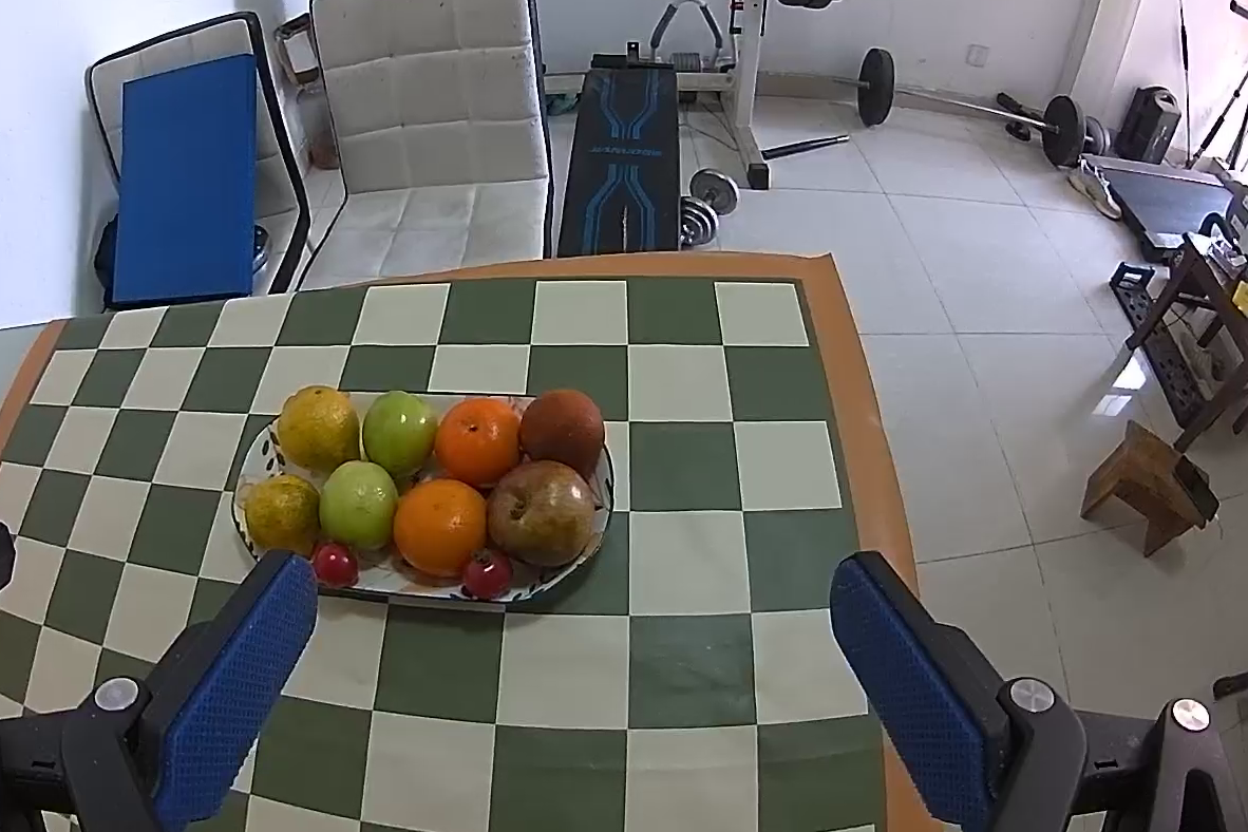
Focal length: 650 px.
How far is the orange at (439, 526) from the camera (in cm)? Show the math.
Real size ≈ 6.3 cm
Edge pixels: (439, 478), (439, 578)
Size in pixels = 578 - 478 = 100 px
Depth = focal length × real size / size in pixels = 650 × 6.3 / 100 = 41.0 cm
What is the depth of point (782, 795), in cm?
31.8
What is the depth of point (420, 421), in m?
0.442
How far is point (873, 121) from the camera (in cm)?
206.5
